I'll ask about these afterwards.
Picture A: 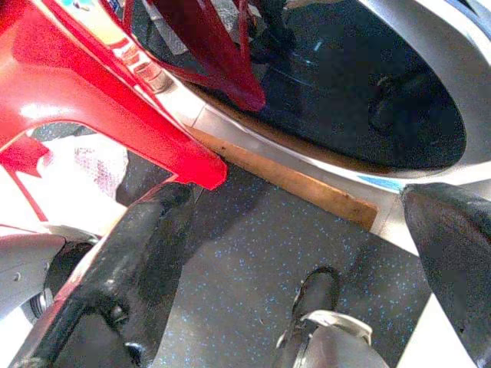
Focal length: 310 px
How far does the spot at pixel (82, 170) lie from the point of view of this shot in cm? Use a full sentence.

From the viewpoint of this photo, the spot at pixel (82, 170) is 71.1 centimeters away.

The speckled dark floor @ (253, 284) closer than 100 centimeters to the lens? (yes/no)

yes

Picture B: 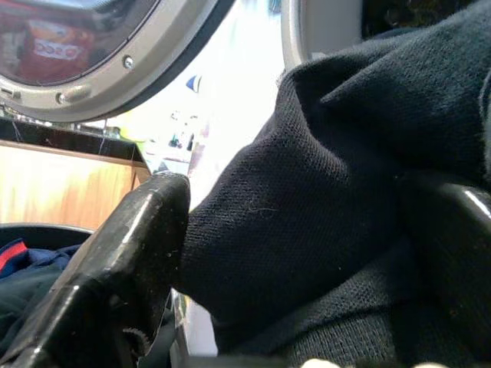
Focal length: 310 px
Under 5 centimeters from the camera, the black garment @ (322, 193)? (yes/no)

no

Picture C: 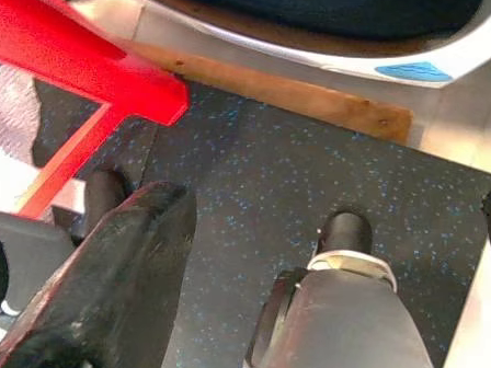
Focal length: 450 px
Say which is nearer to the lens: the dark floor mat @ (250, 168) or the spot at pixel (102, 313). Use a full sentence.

Between the dark floor mat @ (250, 168) and the spot at pixel (102, 313), the lens is nearest to the spot at pixel (102, 313).

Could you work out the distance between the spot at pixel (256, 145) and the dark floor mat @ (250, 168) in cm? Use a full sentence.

Measured in 3D, the distance from the spot at pixel (256, 145) to the dark floor mat @ (250, 168) is 3.3 centimeters.

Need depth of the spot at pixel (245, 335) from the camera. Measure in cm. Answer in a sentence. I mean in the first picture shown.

The distance from the camera to the spot at pixel (245, 335) comes out to 60.0 centimeters.

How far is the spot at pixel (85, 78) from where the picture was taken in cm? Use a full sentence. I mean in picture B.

The spot at pixel (85, 78) has a depth from the camera of 25.8 centimeters.

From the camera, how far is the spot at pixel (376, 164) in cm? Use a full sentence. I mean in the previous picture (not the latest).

Seen from the camera, the spot at pixel (376, 164) lies at a depth of 9.5 centimeters.

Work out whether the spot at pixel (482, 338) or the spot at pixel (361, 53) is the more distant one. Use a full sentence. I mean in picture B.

Between the spot at pixel (482, 338) and the spot at pixel (361, 53), the more distant from the lens is the spot at pixel (361, 53).

